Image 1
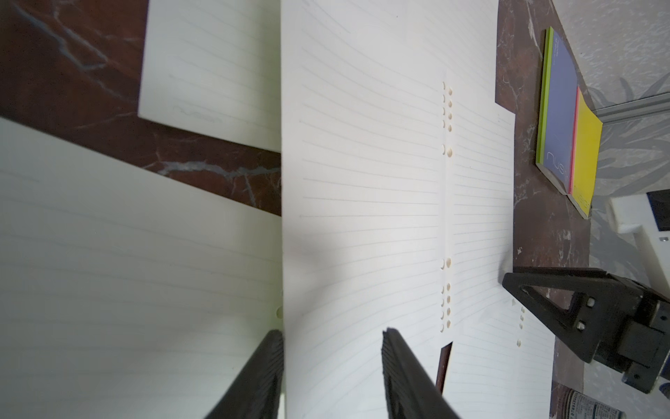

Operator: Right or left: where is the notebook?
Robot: left
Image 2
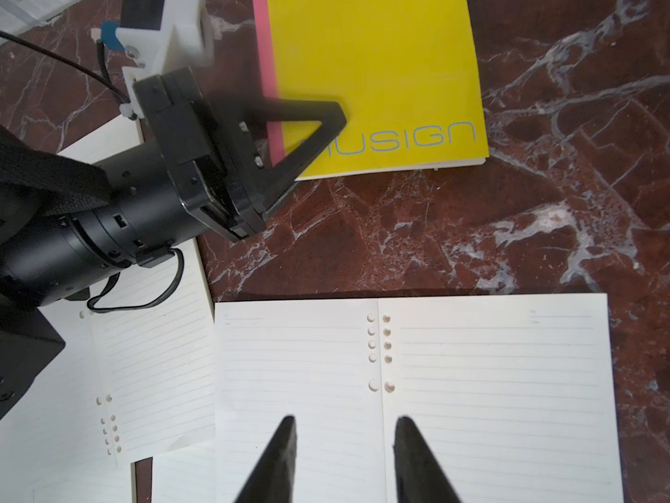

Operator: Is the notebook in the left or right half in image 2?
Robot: right
